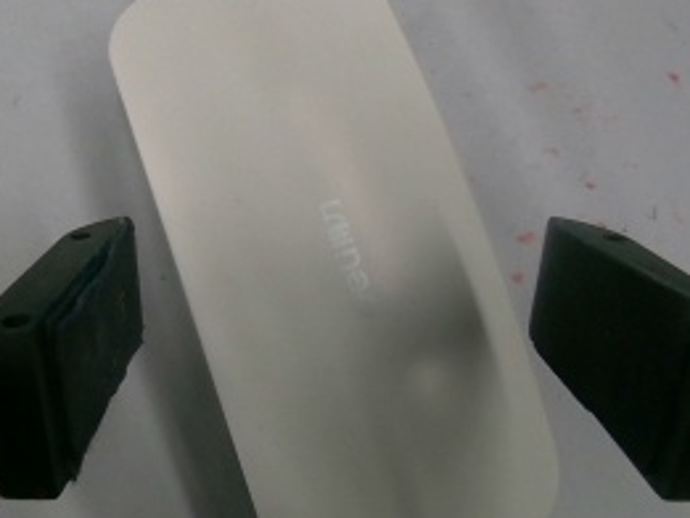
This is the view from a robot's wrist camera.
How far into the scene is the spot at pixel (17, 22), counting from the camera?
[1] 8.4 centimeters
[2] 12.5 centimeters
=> [2] 12.5 centimeters
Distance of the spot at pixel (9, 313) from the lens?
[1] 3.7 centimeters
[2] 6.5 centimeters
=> [2] 6.5 centimeters
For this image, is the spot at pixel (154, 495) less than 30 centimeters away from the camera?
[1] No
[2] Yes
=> [2] Yes
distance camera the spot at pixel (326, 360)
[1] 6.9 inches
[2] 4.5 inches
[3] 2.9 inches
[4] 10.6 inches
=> [2] 4.5 inches
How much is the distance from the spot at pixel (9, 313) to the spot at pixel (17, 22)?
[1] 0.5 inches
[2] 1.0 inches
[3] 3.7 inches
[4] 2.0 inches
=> [3] 3.7 inches
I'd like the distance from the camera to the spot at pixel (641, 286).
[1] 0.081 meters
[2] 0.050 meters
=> [1] 0.081 meters
